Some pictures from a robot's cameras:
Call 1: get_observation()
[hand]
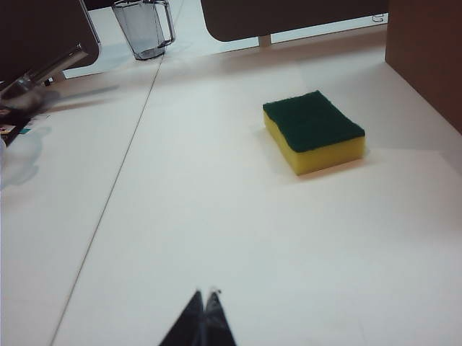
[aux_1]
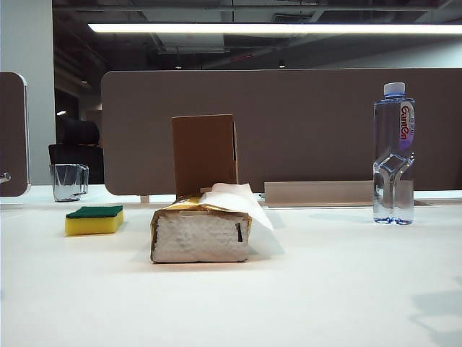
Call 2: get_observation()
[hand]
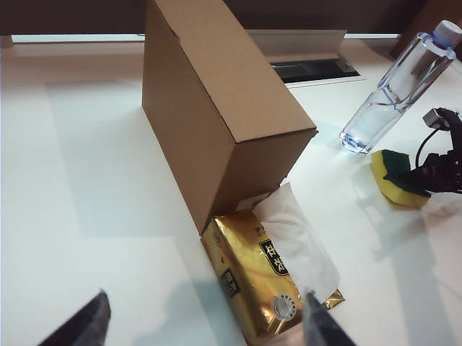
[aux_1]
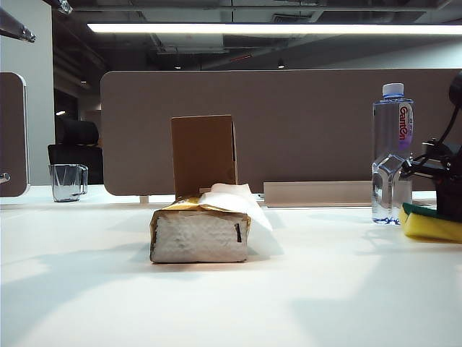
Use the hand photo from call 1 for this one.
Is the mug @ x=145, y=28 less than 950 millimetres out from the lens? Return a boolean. True
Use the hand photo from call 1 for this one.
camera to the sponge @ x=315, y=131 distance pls 317 millimetres.
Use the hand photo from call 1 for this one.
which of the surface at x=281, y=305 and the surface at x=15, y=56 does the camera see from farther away Probably the surface at x=15, y=56.
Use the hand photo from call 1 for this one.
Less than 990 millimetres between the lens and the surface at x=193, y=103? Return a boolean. True
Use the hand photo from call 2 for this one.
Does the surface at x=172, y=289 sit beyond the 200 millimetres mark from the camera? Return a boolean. True
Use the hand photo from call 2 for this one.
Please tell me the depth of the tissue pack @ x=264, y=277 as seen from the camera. About 326 millimetres.
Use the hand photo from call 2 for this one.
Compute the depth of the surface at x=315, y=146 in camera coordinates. That's 571 millimetres.
